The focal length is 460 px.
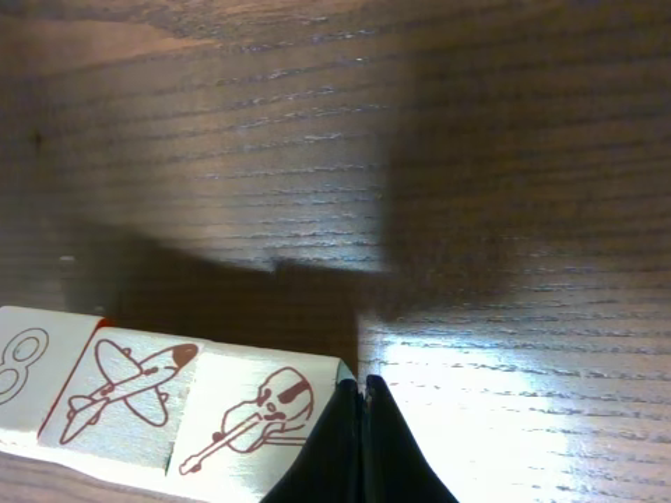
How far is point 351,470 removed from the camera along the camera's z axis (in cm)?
6.7

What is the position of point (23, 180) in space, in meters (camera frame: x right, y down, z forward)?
(-0.094, -0.021, 0.138)

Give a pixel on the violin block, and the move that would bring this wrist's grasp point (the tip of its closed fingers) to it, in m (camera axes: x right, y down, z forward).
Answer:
(255,411), offset (-0.019, -0.002, -0.002)

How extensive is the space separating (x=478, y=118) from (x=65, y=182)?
4.58 inches

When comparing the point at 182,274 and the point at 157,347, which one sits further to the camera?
the point at 182,274

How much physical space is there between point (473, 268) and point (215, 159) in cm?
7.0

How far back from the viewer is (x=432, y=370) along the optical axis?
0.370 feet

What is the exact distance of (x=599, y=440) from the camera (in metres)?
0.104

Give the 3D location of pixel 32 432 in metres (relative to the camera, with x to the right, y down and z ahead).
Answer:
(-0.063, 0.038, 0.096)

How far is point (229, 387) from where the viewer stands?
97mm

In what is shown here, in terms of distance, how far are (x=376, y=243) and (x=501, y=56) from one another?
0.049 meters

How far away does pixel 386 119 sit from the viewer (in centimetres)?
10.2

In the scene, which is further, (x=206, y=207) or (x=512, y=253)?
(x=206, y=207)

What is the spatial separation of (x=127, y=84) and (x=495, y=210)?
99 millimetres

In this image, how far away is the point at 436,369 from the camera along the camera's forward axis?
4.43 inches

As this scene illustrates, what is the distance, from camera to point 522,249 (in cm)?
10.0

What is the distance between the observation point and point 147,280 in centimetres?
13.3
